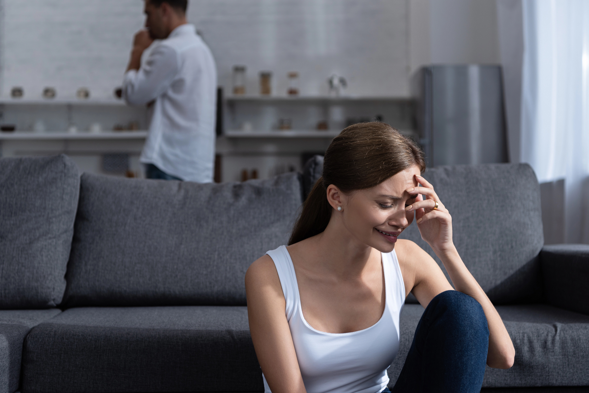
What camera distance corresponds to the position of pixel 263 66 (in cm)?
498

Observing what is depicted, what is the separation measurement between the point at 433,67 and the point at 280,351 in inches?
138

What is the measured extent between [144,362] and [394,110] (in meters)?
4.11

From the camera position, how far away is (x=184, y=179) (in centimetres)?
235

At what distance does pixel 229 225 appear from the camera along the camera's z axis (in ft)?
5.74

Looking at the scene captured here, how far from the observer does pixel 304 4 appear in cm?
499

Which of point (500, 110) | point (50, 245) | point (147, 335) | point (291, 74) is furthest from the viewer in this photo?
point (291, 74)

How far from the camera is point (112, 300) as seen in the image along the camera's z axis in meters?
1.66

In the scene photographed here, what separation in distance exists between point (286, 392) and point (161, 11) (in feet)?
6.98

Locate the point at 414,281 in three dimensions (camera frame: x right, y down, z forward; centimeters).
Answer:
(29, 20, 114)

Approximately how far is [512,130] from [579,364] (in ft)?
8.41

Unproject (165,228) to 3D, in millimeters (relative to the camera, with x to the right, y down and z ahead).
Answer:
(-466, 117, 1736)

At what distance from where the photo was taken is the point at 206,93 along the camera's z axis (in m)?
2.45

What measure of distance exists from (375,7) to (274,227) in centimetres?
393

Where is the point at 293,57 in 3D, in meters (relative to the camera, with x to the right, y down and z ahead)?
(-0.01, -1.45, 4.99)

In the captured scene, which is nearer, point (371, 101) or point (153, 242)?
point (153, 242)

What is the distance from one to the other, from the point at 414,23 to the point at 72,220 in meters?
4.08

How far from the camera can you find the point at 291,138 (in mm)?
4941

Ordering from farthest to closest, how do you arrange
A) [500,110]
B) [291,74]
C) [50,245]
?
1. [291,74]
2. [500,110]
3. [50,245]

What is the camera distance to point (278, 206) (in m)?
1.79

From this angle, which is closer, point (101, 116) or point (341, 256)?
point (341, 256)

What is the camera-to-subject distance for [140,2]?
16.4 ft

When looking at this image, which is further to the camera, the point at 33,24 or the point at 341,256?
the point at 33,24
